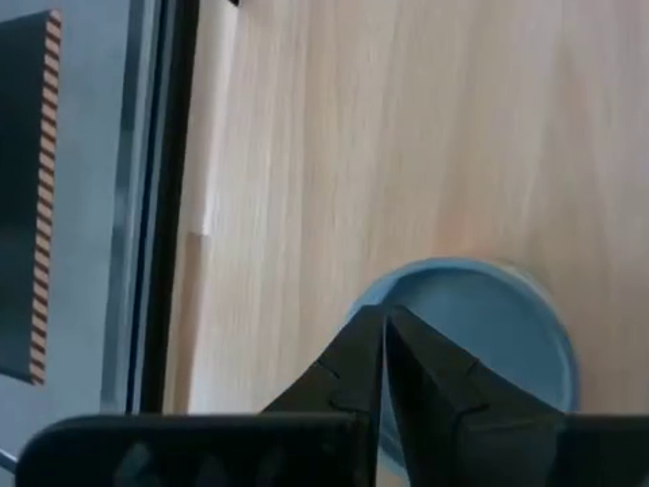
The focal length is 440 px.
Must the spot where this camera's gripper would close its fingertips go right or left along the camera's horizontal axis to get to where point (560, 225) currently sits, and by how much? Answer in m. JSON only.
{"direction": "right", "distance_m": 0.070}

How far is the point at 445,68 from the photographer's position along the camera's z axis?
172 mm

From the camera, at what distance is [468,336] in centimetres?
15.5

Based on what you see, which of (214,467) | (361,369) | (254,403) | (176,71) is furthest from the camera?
(176,71)

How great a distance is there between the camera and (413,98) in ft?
0.58

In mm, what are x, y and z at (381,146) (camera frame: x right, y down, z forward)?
(24, -41, 184)

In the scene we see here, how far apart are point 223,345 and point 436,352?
0.17 meters

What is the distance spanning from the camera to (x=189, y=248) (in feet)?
0.93

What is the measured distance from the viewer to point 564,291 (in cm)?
15.3

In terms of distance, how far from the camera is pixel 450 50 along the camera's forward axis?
0.17 meters

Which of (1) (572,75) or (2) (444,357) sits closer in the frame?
(2) (444,357)

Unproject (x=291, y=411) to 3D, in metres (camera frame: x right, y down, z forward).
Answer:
(-0.004, 0.023, 0.059)

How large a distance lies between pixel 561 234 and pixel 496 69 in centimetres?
6.7

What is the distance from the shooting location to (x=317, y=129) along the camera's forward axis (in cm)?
19.8

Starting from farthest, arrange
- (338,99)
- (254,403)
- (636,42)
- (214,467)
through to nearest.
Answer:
(254,403), (338,99), (636,42), (214,467)

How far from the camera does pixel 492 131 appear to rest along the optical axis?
0.16 metres

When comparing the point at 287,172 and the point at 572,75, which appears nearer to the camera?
the point at 572,75

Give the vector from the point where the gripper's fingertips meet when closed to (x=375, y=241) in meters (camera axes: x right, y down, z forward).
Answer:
(0.007, -0.021, 0.077)

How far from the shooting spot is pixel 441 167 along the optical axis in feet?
0.57

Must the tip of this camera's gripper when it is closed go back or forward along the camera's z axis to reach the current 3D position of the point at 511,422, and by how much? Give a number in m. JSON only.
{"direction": "back", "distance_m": 0.066}

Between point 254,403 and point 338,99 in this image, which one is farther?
point 254,403

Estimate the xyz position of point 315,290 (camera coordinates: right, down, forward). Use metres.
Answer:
(-0.004, 0.021, 0.200)

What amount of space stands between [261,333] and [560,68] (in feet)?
0.55

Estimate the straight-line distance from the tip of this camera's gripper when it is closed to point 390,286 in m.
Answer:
0.05

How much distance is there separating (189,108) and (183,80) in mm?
18

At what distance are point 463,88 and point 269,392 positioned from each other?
162 millimetres

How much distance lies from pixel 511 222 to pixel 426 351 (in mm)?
102
